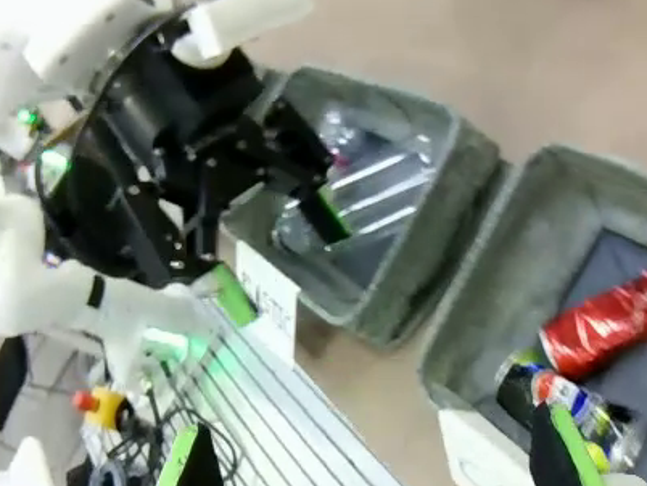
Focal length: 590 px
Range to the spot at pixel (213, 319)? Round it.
Roughly 96 cm
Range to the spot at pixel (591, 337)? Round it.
Roughly 40 cm
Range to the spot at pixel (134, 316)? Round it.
Roughly 98 cm
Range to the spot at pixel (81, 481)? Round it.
Roughly 103 cm
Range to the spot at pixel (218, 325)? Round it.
Roughly 94 cm
